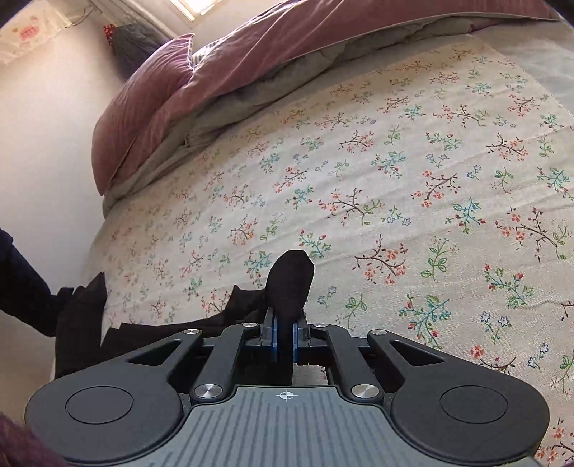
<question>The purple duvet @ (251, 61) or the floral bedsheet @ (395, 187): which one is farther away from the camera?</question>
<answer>purple duvet</answer>
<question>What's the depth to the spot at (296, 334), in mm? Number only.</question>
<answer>99</answer>
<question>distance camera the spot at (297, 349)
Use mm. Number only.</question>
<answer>91</answer>
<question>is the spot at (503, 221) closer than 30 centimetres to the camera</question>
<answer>yes</answer>
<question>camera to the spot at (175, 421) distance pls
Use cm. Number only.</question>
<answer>4.5</answer>
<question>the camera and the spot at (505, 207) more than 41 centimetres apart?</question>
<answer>no</answer>
